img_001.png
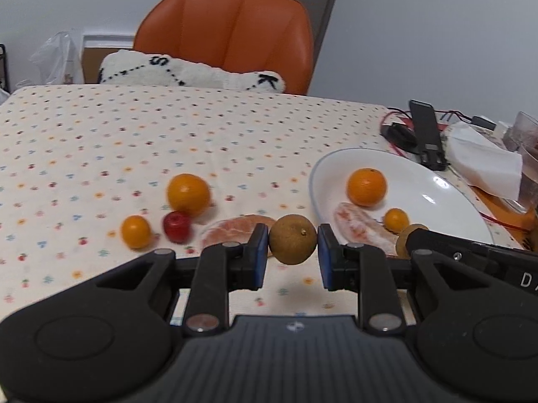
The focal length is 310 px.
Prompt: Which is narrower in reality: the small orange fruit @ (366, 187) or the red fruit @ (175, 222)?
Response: red fruit

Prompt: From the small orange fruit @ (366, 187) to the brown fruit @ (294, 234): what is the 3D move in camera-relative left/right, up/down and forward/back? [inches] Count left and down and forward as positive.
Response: (2.8, 0.3, -6.3)

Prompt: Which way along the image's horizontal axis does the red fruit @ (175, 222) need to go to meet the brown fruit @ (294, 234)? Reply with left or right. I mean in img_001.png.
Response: right

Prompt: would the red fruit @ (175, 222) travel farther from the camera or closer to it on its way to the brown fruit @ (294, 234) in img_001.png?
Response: closer

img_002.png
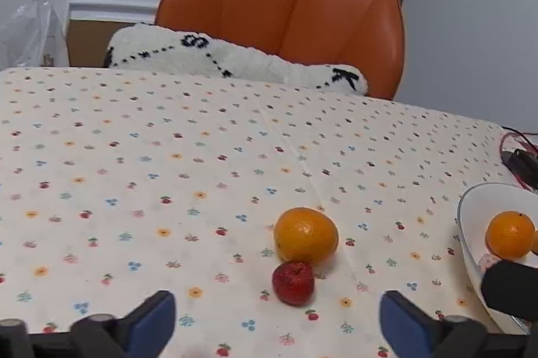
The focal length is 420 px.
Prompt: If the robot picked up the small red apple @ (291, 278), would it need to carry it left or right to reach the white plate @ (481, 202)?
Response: right

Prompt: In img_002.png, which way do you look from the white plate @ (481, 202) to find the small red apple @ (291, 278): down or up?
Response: down

